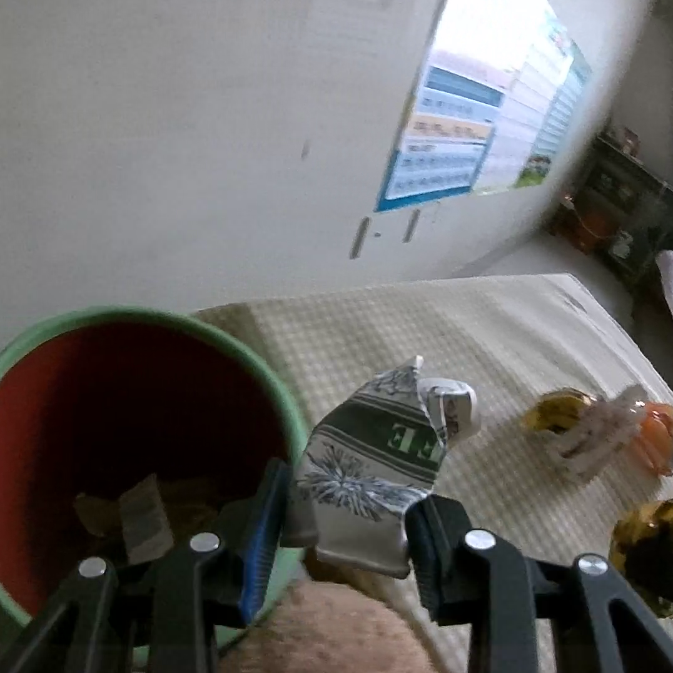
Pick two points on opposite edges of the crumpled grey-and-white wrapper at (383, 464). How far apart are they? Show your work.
Real span ≈ 3.9 cm
Edges: (312, 431), (433, 487)
Span in pixels = sqrt((433 - 312)^2 + (487 - 431)^2) = 133 px
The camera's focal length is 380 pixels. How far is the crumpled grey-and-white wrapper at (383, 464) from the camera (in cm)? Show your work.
Distance = focal length * real span / span in pixels = 380 * 3.9 / 133 = 11.1 cm
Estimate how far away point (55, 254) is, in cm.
27.1
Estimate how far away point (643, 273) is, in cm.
176.6
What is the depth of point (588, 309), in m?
0.506
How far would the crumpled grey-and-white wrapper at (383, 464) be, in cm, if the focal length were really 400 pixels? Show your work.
Distance = focal length * real span / span in pixels = 400 * 3.9 / 133 = 11.7 cm
